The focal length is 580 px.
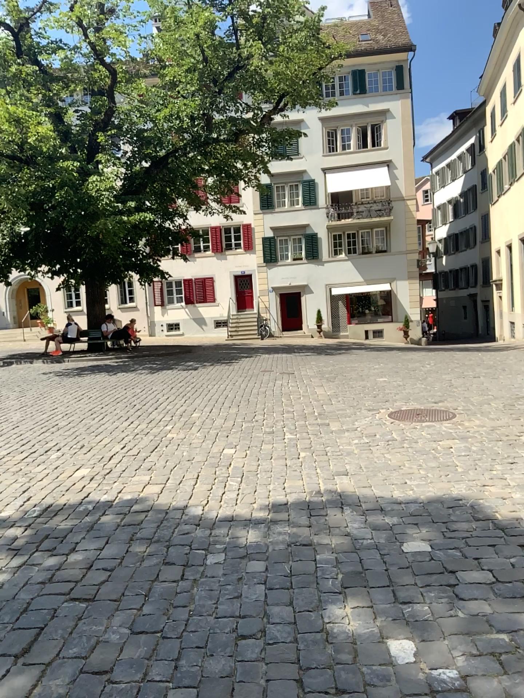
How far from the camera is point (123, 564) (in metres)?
3.42

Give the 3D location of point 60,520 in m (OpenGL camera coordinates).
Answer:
(-1.46, -1.25, -4.20)

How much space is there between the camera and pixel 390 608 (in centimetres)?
282

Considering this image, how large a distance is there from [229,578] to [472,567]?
131 centimetres

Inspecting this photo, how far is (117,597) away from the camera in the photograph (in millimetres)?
3041

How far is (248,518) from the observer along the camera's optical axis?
4031 mm

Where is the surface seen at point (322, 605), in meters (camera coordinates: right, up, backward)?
(0.29, -1.27, -2.87)

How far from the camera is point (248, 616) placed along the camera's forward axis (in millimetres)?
2793

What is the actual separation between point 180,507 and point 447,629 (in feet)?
7.32

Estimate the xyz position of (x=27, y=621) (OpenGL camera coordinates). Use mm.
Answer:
(-1149, -1341, -2850)

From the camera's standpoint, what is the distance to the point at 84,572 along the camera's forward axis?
3.35 m

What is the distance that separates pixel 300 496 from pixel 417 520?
3.05 feet

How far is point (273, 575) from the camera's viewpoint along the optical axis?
319cm

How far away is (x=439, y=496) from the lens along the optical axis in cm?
420

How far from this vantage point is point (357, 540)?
141 inches
